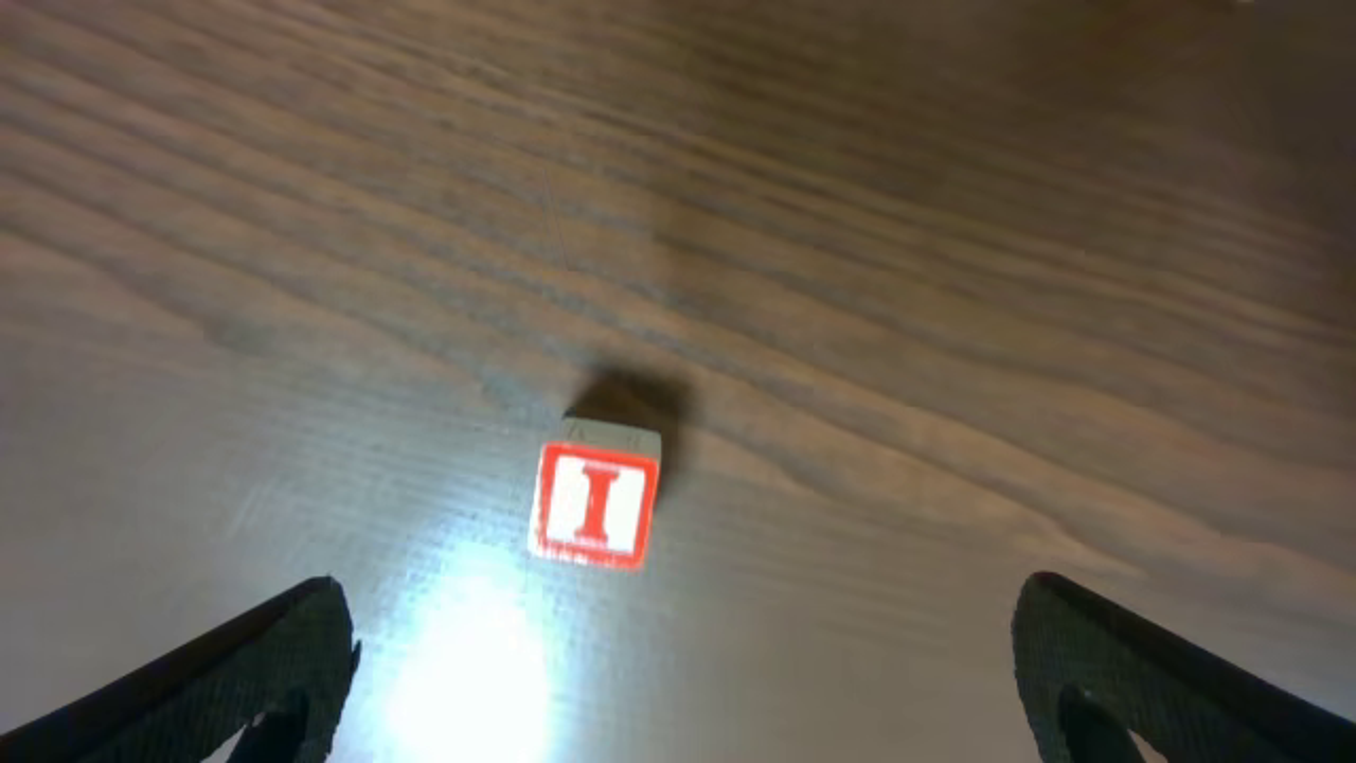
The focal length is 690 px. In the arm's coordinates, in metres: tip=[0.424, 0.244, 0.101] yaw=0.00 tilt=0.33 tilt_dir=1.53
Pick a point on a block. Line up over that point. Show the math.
Block: at (600, 465)
Going straight down, the gripper lands at: (668, 461)
Error right in the picture ≈ -0.017 m
Error up in the picture ≈ 0.006 m
Picture right, in the arm's axes = (cos(yaw), sin(yaw)) = (cos(0.00), sin(0.00)) = (1.000, 0.000)
Picture up, in the arm's axes = (-sin(yaw), cos(yaw)) = (0.000, 1.000)
Move = error right × picture right + error up × picture up = -0.017 × (1.000, 0.000) + 0.006 × (0.000, 1.000) = (-0.017, 0.006) m
Target = tip + move = (0.424, 0.244) + (-0.017, 0.006) = (0.407, 0.250) m
Length of the move = √((-0.017)² + 0.006²) = 0.018 m
Lined up before moving (within 0.02 m)? 0.018 < 0.02, so yes
